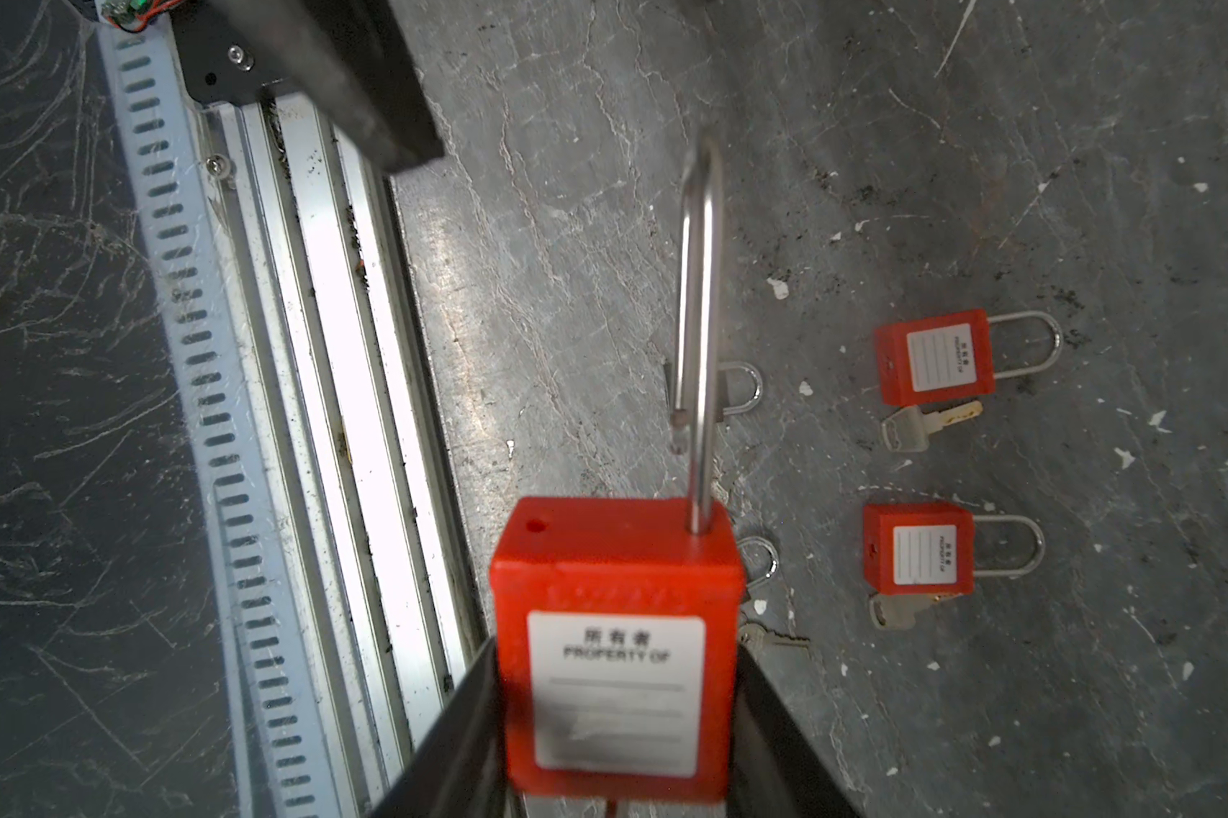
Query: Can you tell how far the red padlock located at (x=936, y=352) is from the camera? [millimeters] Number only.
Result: 235
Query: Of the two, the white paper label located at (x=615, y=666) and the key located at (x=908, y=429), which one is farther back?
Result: key
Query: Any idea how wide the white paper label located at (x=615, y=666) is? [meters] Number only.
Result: 0.027
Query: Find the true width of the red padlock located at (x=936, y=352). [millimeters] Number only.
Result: 38
